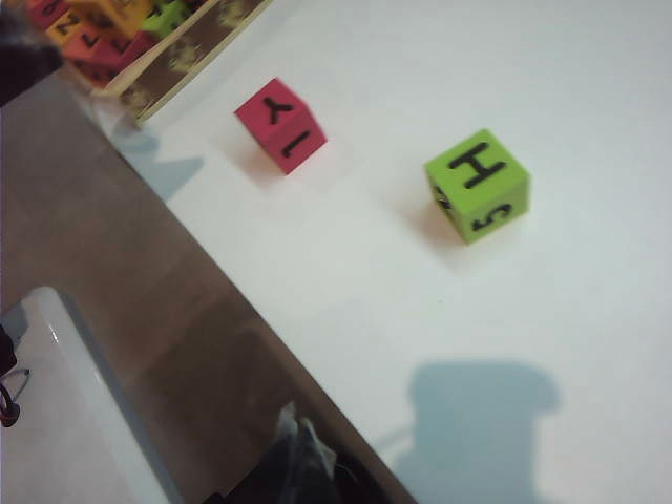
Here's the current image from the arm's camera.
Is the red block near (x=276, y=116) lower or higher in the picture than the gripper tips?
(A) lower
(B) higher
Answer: B
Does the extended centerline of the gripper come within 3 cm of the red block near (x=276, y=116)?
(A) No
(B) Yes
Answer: A
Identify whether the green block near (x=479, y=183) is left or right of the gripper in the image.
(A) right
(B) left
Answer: A
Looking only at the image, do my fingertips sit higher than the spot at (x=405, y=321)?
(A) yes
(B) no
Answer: B
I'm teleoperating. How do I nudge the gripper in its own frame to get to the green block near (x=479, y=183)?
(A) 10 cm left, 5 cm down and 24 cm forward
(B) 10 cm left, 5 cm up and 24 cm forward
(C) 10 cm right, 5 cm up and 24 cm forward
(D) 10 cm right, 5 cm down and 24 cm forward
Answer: D
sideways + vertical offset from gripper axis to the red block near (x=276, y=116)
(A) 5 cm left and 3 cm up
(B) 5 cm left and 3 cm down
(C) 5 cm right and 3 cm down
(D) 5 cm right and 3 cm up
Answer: B
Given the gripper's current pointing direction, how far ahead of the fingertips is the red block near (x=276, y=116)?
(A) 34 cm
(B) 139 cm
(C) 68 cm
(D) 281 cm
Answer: A
